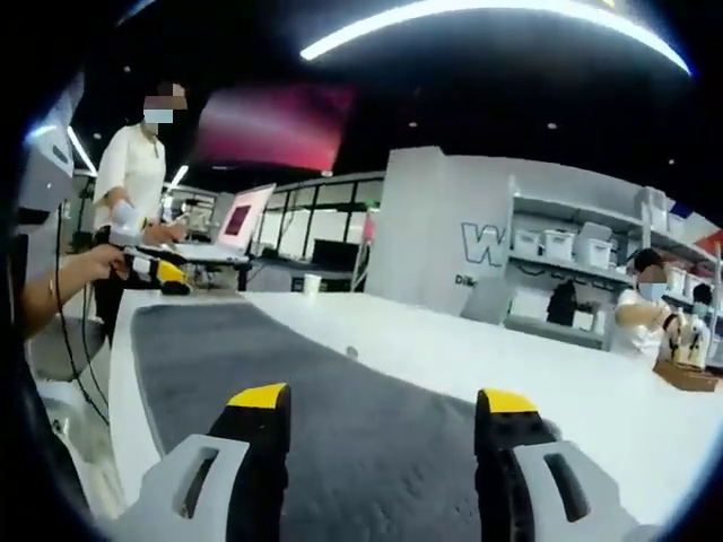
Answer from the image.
### The spot at pixel x=290, y=373 and the spot at pixel x=478, y=333: how much farther off is the second one?
[A] 5.9 in
[B] 8.4 in
[C] 12.2 in
[D] 17.6 in
[D]

### The spot at pixel x=436, y=387 and the spot at pixel x=453, y=329: how much farther off is the second one?
[A] 16.8 in
[B] 59.0 in
[C] 110.7 in
[D] 31.4 in
[A]

### The spot at pixel x=411, y=438 and the spot at pixel x=388, y=333: how much farther off is the second one?
[A] 15.1 in
[B] 8.1 in
[C] 52.2 in
[D] 28.1 in
[A]

### What is the true 3D distance from the spot at pixel x=453, y=329 to the spot at pixel x=411, y=438?
[A] 23.4 in
[B] 123.6 in
[C] 40.7 in
[D] 70.9 in
[A]

### distance from the spot at pixel x=436, y=387 to the spot at pixel x=290, y=373?
[A] 1.8 in
[B] 8.4 in
[C] 5.0 in
[D] 3.0 in
[B]

### In this photo, does the spot at pixel x=468, y=393 lie less than 6 in from the point the shot was taken from?
[A] Yes
[B] No
[B]

